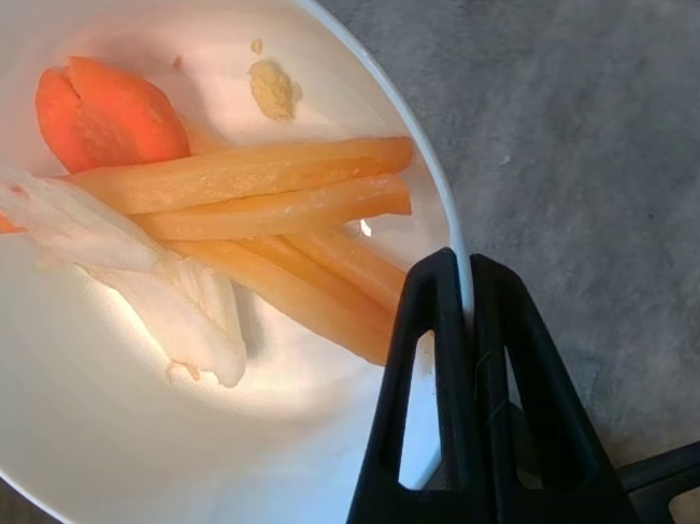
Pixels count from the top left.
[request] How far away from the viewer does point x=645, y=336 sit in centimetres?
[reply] about 72.7 centimeters
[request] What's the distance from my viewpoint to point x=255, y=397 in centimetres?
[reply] about 16.4 centimeters
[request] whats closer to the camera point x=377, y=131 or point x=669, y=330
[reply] point x=377, y=131
